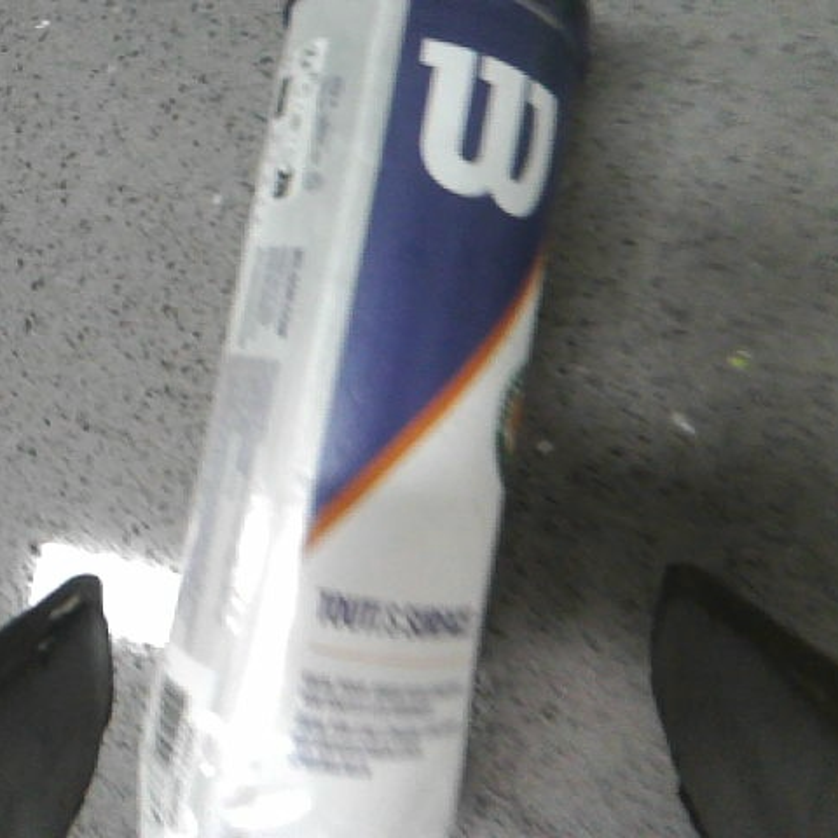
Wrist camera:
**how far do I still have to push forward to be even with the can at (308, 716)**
approx. 1.8 inches

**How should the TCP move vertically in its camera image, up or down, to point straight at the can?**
down

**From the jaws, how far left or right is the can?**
left by 0.7 inches

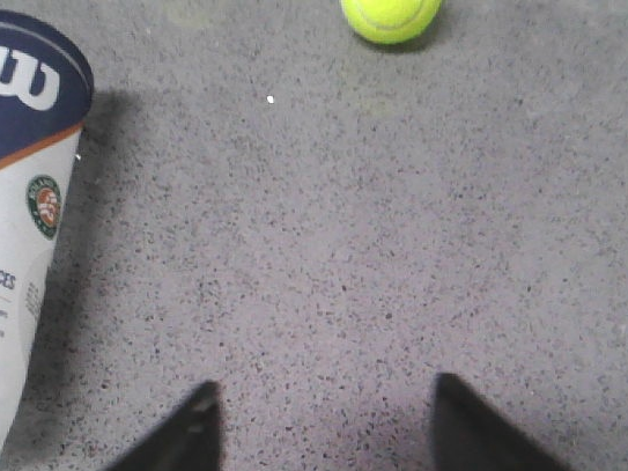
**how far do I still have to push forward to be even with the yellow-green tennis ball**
approx. 11.2 inches

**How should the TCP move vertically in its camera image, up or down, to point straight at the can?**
up

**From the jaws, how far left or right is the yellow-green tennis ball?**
right by 1.2 inches

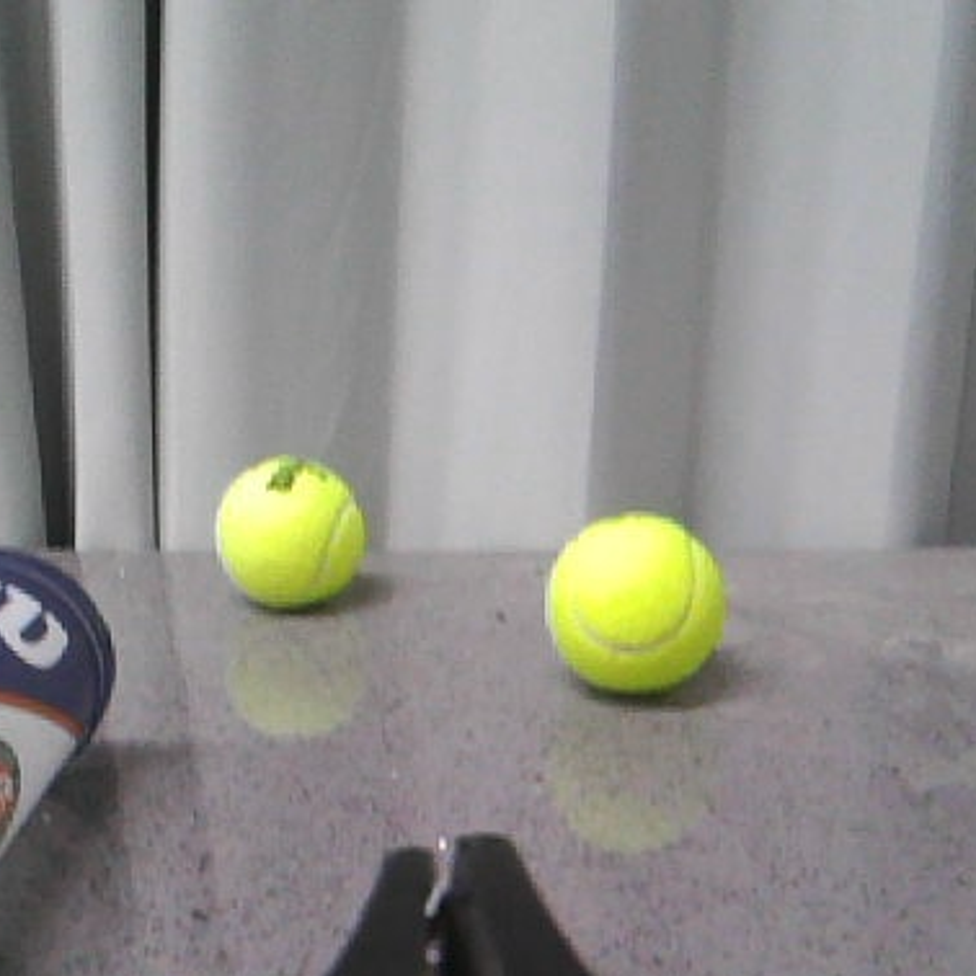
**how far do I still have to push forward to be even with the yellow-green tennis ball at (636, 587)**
approx. 12.8 inches

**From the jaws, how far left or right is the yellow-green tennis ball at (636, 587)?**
right by 2.4 inches

